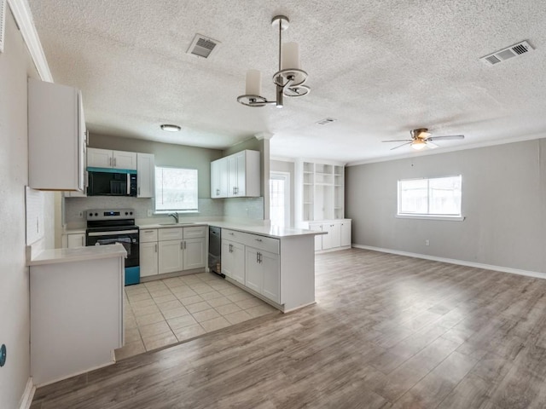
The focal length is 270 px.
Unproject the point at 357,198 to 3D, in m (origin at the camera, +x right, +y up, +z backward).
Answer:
(2.51, 0.16, -7.89)

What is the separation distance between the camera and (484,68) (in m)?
2.38

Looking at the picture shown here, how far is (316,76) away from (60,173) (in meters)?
2.32

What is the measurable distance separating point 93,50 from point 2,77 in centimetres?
95

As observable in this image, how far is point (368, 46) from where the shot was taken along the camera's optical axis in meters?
2.06

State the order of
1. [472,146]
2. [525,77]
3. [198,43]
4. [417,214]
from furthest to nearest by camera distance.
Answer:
1. [417,214]
2. [472,146]
3. [525,77]
4. [198,43]

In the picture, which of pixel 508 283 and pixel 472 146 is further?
pixel 472 146

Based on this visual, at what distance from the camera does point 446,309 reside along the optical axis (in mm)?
3303

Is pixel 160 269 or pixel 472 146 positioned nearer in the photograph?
pixel 160 269

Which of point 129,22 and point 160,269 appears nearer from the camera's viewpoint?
point 129,22

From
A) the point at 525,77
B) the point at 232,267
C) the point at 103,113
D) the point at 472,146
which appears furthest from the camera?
the point at 472,146

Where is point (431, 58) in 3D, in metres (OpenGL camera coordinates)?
(1.32, 1.22, -2.22)

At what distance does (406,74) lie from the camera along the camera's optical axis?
251 cm

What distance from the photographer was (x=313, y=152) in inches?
254

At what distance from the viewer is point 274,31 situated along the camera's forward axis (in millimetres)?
1897

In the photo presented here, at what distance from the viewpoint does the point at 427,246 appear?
20.5ft

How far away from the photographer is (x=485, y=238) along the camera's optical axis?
17.5ft

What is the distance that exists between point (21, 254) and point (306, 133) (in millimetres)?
4012

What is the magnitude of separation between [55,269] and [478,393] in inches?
125

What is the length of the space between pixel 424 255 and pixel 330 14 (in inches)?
240

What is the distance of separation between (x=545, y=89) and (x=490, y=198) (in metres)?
3.01

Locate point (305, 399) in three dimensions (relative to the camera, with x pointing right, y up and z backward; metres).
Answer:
(0.22, -1.32, -1.80)

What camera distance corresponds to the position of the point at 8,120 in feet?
4.83
